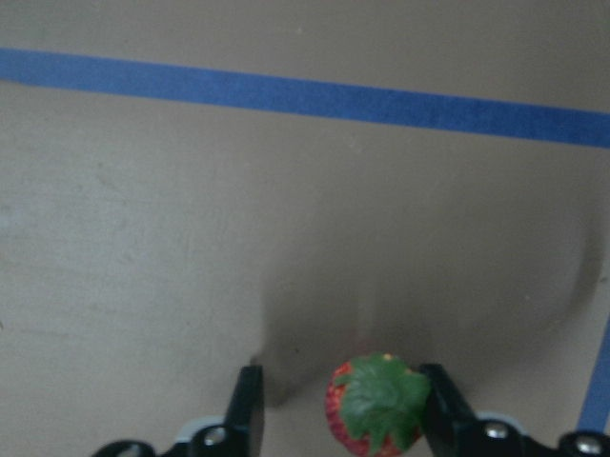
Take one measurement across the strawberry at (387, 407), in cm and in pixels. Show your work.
Physical span ≈ 2.8 cm
Opposite edges: (325, 394), (421, 415)
Apparent span = √((421 - 325)² + (415 - 394)²) = 98 px
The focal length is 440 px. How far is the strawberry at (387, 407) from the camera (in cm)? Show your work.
Depth = focal length × physical span / apparent span = 440 × 2.8 / 98 = 12.6 cm
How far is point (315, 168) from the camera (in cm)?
13.8
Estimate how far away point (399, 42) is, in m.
0.13
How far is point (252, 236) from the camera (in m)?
0.14
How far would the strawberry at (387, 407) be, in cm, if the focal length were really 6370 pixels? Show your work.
Depth = focal length × physical span / apparent span = 6370 × 2.8 / 98 = 182.0 cm
